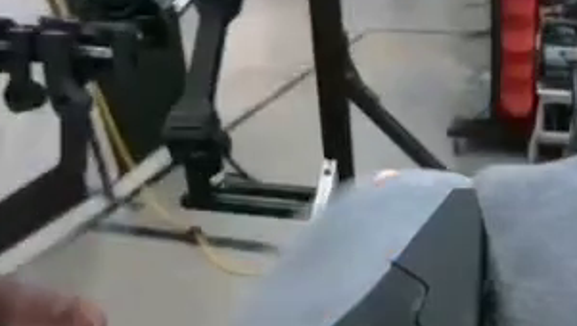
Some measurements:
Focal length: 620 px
(1) Given 1.1 m, is the point at (0, 242) nearer the camera than that?
Solution: no
(2) So how far away from us is the point at (39, 37) in this picture?
Solution: 0.77 m
(3) what depth is the point at (37, 229) at
Solution: 2.80 m
(4) Where along the depth axis is the point at (311, 169), counting from the camera?
Solution: 3.09 m
(5) Depth of the point at (395, 102) from the viewer?
Solution: 3.40 m
(6) Tell me the distance from the viewpoint to the point at (489, 217).
Solution: 0.09 m
(7) What's the depth of the point at (493, 146) in this frame?
Solution: 2.87 m
